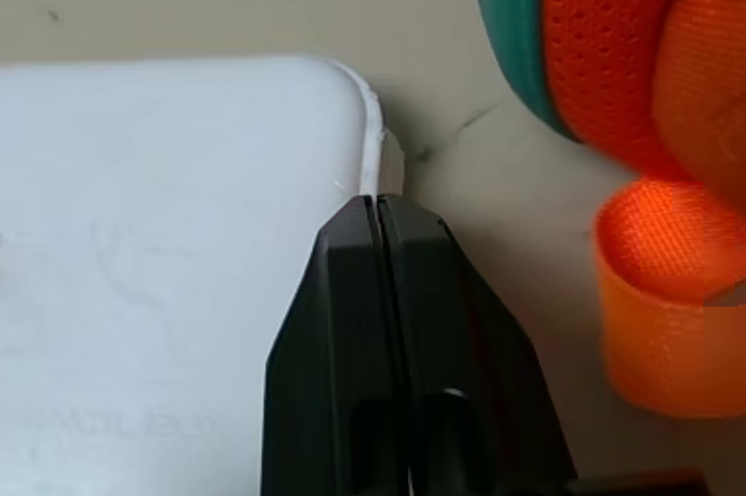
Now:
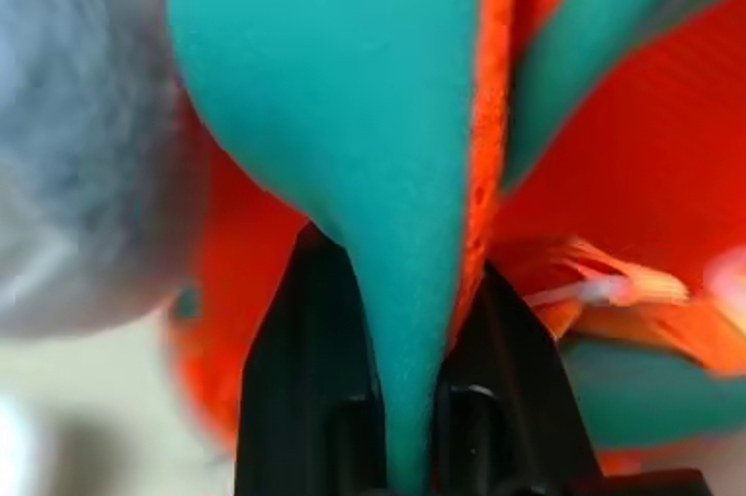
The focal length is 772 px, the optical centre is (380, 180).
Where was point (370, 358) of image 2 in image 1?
moved
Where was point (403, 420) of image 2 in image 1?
moved
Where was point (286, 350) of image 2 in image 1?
on the gripper
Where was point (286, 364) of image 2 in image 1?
on the gripper
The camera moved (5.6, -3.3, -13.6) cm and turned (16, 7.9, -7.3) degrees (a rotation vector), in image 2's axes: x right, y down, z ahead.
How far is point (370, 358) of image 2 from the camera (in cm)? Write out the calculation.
Match in image 1: it moved, so can't triangulate
Depth by eye ≈ 9.1 cm
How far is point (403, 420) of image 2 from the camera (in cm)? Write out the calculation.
Match in image 1: it moved, so can't triangulate
Depth by eye ≈ 8.7 cm
